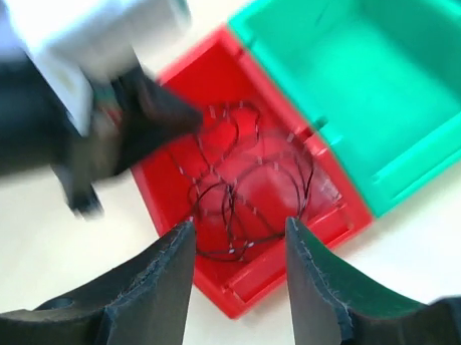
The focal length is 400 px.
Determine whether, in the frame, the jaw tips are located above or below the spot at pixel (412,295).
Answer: above
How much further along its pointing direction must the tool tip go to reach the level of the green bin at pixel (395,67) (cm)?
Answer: approximately 19.8 cm
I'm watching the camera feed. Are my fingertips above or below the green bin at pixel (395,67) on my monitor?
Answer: below
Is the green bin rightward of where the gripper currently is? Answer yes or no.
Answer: yes
